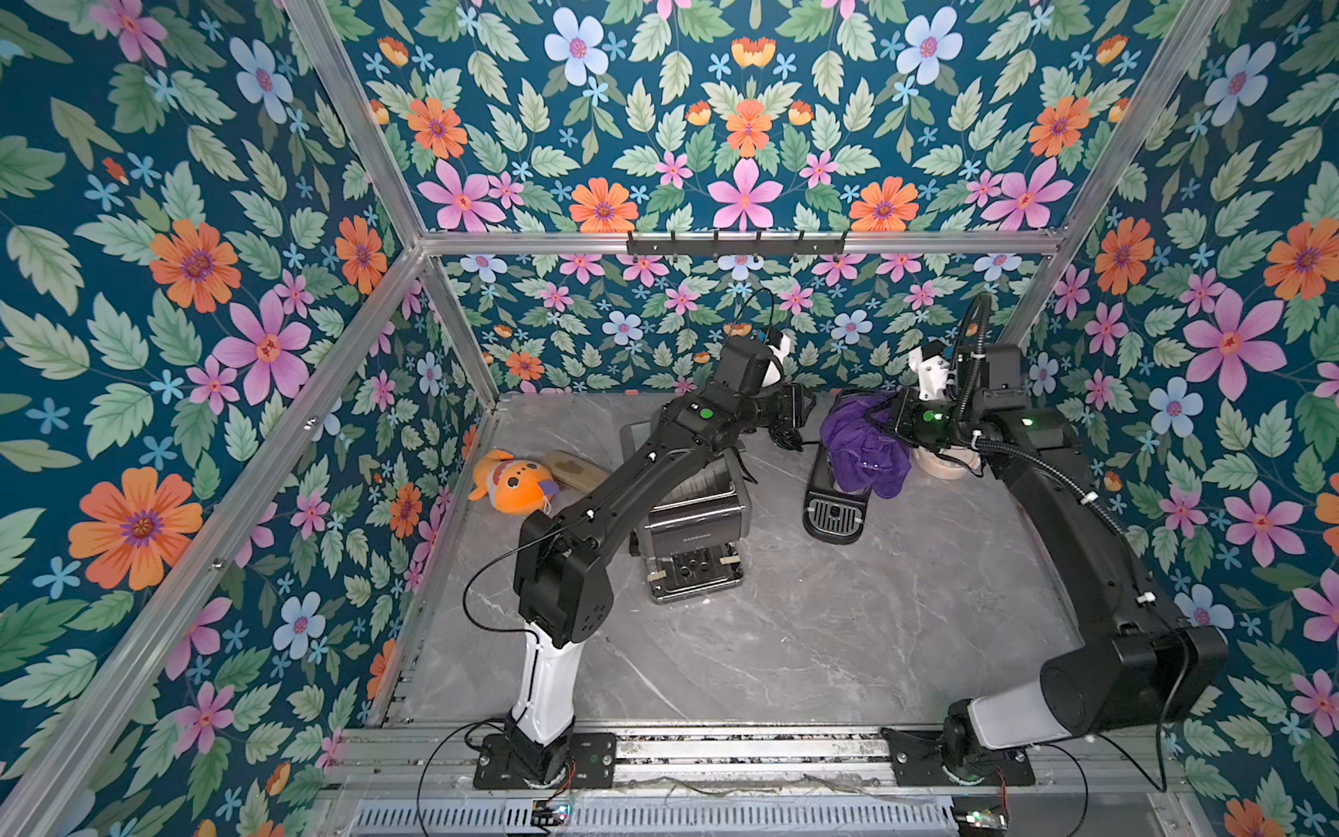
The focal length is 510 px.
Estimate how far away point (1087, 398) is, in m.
0.923
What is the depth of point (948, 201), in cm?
90.9
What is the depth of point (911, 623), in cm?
88.5
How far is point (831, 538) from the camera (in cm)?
97.9
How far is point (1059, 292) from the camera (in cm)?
99.2
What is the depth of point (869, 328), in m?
1.123
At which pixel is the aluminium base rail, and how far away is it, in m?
(1086, 782), 0.689 m
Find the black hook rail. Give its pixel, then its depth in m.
(759, 246), 0.933 m
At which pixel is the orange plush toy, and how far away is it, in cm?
(520, 487), 95.6 cm
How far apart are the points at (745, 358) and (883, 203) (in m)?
0.516
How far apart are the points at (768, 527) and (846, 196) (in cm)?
62.2
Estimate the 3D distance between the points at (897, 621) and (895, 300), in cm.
63.6
